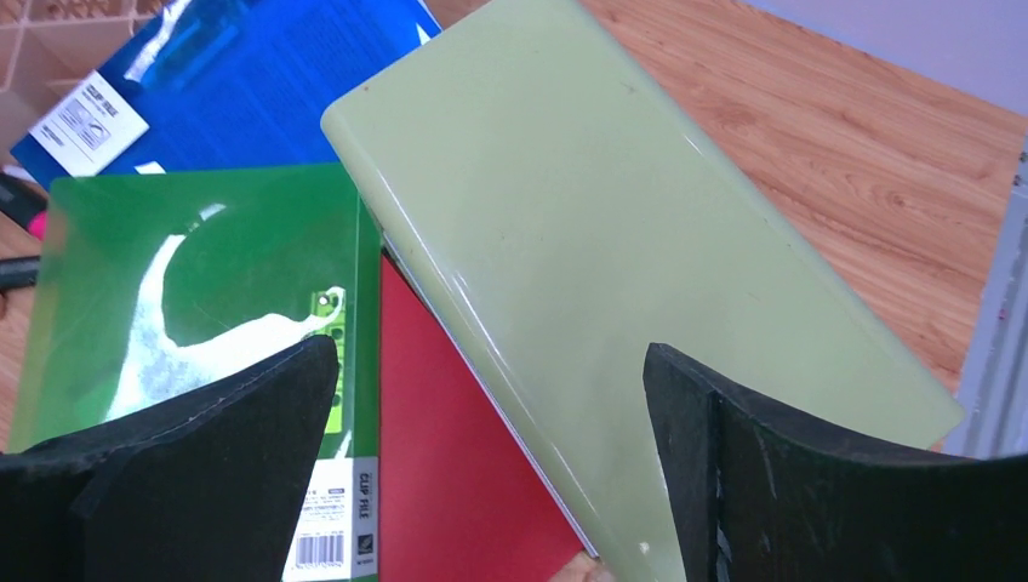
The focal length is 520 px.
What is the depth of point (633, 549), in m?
0.198
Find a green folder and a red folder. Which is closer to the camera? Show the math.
Green folder: pixel (587, 237), depth ≈ 22.8 cm
Red folder: pixel (473, 526), depth ≈ 33.6 cm
Compare the depths: 22.8 < 33.6
Closer to the camera: green folder
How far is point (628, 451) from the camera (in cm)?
20.6
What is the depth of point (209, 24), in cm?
39.1
